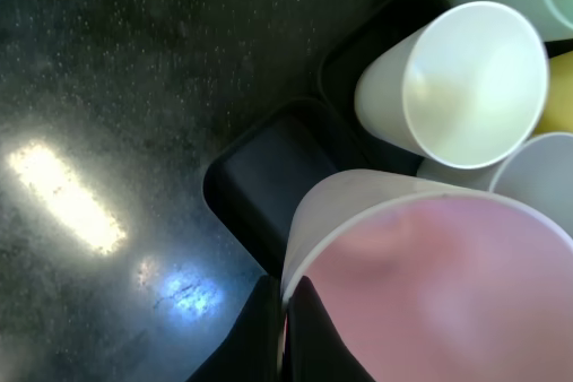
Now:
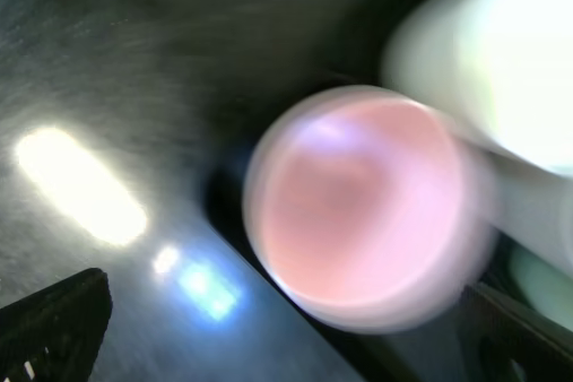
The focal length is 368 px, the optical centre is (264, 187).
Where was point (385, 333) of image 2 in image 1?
hidden
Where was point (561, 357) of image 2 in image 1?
on the gripper
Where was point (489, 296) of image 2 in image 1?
on the gripper
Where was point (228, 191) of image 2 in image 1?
[222, 189]
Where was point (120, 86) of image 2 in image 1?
[139, 101]
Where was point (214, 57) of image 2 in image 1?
[216, 81]
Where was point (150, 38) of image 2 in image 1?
[166, 64]
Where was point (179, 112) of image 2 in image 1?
[185, 124]
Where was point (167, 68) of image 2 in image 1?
[178, 88]
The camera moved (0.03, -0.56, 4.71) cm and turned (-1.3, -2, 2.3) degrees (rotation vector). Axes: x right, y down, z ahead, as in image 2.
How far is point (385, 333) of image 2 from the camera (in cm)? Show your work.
Match in image 1: hidden, so can't triangulate
Estimated depth ~ 23.2 cm
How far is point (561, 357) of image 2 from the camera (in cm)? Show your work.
Match in image 1: it moves with the camera, so can't triangulate
Estimated depth ~ 6.4 cm
